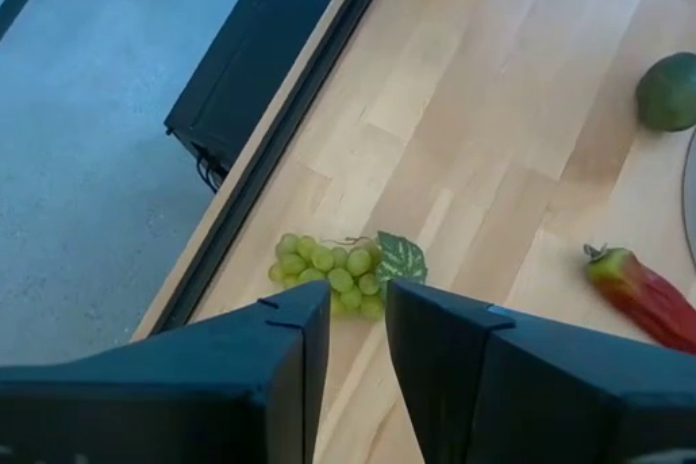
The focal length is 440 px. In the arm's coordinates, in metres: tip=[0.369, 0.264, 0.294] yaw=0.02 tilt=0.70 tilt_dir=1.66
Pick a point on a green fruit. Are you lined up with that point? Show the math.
Green fruit: at (677, 85)
Where the gripper would land if lowered straight down: (351, 360)
Gap right in the picture ≈ 0.292 m
Gap up in the picture ≈ 0.226 m
Picture right, in the arm's axes = (cos(yaw), sin(yaw)) = (cos(0.02), sin(0.02)) = (1.000, 0.020)
Picture up, in the arm's axes = (-sin(yaw), cos(yaw)) = (-0.020, 1.000)
Move = gap right · picture right + gap up · picture up = 0.292 · (1.000, 0.020) + 0.226 · (-0.020, 1.000) = (0.287, 0.232) m
Goal = tip + move = (0.369, 0.264) + (0.287, 0.232) = (0.656, 0.496) m
Distance to move = √(0.287² + 0.232²) = 0.369 m
Lined up (within 0.02 m)? 0.369 ≥ 0.02, so no
